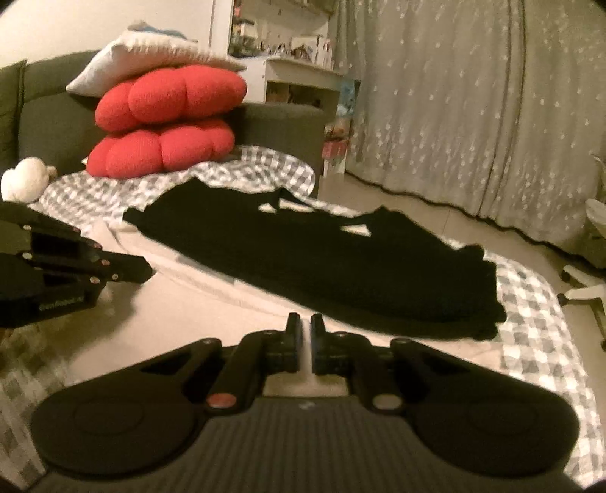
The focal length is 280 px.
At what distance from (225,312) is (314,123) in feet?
2.044

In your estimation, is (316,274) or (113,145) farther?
(113,145)

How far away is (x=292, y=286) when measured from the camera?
0.217 m

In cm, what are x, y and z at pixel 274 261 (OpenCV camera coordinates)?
(-2.6, 0.8, 23.9)

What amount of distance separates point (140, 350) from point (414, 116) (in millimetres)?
1816

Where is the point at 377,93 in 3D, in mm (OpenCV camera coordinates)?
(469, -1021, 1573)

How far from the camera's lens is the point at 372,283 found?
0.219m

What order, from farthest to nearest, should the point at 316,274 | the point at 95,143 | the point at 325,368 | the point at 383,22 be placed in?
the point at 383,22, the point at 95,143, the point at 316,274, the point at 325,368

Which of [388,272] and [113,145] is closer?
[388,272]

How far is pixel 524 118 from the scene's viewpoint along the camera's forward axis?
3.605 feet

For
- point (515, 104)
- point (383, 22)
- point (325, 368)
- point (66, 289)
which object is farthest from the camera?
point (383, 22)

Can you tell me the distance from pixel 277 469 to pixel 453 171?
6.043 ft

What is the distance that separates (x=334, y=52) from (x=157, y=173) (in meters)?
1.781

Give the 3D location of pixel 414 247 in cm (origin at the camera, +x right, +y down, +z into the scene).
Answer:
(11.4, -0.5, 27.8)

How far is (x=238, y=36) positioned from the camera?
1060 mm

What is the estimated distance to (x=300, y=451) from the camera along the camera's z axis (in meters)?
0.041

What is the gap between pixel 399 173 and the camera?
172.1 cm

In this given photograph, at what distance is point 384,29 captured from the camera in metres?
1.339

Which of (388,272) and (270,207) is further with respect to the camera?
(270,207)

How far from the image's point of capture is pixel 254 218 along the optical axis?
1.015 feet

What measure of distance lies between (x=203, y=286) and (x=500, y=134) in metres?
1.742

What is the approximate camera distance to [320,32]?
1616mm

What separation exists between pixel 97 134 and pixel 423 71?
170.2 centimetres
